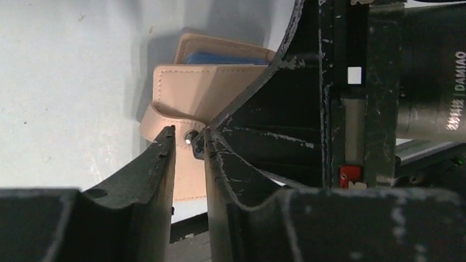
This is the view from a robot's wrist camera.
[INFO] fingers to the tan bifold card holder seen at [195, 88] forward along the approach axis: 4cm.
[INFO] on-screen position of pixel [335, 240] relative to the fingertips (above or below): Below.
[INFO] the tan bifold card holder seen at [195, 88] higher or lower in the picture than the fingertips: Higher.
